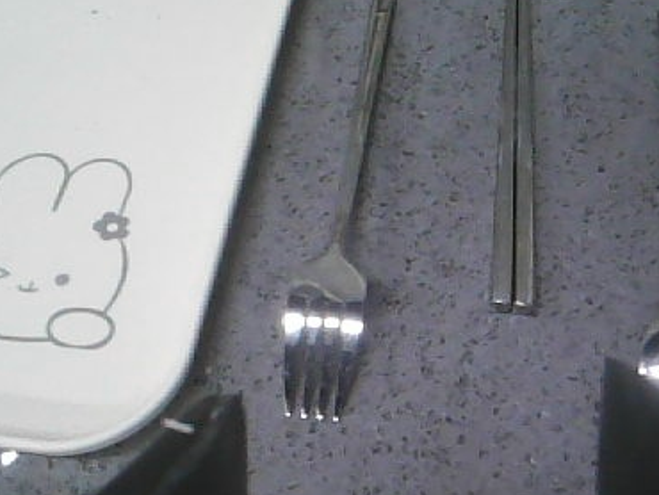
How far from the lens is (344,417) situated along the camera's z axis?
268mm

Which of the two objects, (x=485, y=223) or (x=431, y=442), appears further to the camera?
(x=485, y=223)

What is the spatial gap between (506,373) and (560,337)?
0.071 feet

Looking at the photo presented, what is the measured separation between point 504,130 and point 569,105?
2.9cm

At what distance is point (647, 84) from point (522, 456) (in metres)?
0.157

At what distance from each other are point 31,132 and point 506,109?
0.570ft

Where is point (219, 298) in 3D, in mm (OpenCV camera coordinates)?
(-35, 16, 290)

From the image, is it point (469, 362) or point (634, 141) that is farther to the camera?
point (634, 141)

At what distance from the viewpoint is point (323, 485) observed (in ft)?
0.846

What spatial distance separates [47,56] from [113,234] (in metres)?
0.089

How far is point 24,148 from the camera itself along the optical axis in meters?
0.326

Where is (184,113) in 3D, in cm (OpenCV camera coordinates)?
(-5.4, -5.0, 33.0)

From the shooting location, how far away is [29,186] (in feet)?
1.038

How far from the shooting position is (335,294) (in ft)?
0.948

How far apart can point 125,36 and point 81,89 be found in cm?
3.1

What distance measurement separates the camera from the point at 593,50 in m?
0.338

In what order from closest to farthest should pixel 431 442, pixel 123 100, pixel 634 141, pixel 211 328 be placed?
1. pixel 431 442
2. pixel 211 328
3. pixel 634 141
4. pixel 123 100

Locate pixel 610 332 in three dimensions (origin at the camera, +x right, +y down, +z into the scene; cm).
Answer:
(9.0, 2.7, 27.6)

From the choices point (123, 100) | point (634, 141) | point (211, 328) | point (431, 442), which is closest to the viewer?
point (431, 442)

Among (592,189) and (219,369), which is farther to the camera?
(592,189)

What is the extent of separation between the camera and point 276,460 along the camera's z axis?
0.262 meters

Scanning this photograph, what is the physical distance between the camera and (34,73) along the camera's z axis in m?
0.344

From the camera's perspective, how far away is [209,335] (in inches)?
11.18
